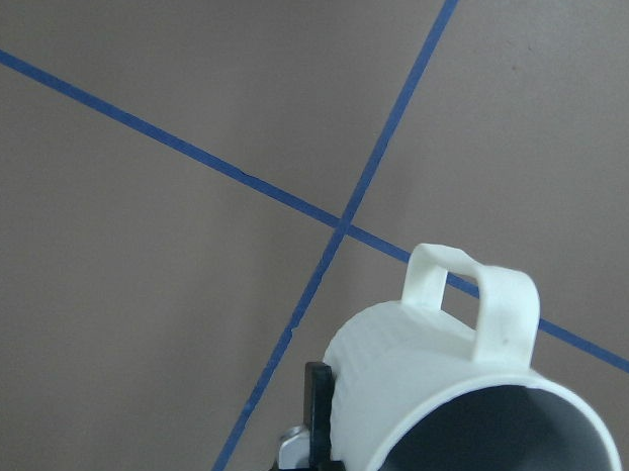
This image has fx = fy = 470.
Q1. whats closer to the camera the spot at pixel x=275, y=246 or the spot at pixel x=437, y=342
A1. the spot at pixel x=437, y=342

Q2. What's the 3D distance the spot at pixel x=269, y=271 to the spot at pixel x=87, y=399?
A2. 0.200 metres

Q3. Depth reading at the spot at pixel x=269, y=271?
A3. 0.413 metres

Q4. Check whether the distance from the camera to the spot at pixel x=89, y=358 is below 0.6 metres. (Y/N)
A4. Y

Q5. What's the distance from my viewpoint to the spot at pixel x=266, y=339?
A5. 0.419 metres

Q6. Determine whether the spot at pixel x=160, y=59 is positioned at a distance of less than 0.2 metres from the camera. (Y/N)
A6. N

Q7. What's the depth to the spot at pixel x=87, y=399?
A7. 0.420 metres

